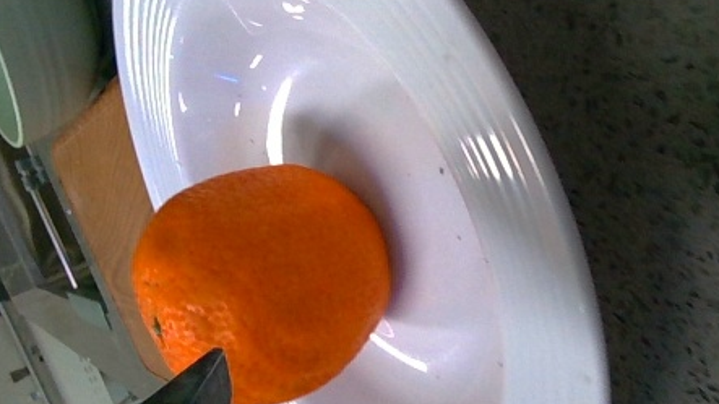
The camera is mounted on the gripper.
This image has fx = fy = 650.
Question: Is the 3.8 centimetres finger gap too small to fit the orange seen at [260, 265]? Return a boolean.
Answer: true

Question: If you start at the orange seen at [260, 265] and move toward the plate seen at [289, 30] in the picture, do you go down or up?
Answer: up

